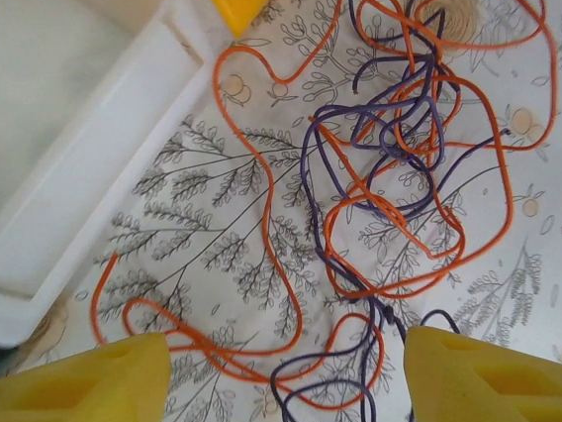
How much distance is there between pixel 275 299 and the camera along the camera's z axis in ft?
0.524

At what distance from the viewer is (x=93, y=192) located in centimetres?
11.5

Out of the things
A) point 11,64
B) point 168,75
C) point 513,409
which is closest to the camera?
point 513,409

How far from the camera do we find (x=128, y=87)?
0.113 meters

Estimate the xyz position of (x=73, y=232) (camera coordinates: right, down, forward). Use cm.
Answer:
(-6.2, 0.6, 11.4)

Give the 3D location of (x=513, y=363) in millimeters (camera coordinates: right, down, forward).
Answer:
(44, 29, 72)

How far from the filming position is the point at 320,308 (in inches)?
6.42

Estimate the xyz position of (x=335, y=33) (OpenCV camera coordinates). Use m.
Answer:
(0.025, -0.080, 0.172)

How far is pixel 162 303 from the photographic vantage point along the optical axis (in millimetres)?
151

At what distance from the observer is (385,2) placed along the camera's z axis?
0.177 meters

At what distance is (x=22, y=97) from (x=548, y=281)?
0.243m

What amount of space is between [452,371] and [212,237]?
10.7 cm

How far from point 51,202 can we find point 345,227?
11.1 centimetres

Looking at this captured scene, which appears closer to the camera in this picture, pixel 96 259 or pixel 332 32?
pixel 96 259

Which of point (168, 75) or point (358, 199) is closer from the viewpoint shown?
point (168, 75)

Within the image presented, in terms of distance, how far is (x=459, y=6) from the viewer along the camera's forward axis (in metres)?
0.185

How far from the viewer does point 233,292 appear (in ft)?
0.514

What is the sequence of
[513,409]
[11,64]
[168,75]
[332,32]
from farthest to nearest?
[332,32] → [11,64] → [168,75] → [513,409]

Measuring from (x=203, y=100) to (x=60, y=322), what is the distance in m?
0.102

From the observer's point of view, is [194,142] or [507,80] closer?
[194,142]

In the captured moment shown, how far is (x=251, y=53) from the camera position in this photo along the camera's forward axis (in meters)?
0.164

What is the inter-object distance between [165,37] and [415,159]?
0.377 feet

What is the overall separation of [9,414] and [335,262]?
124 mm
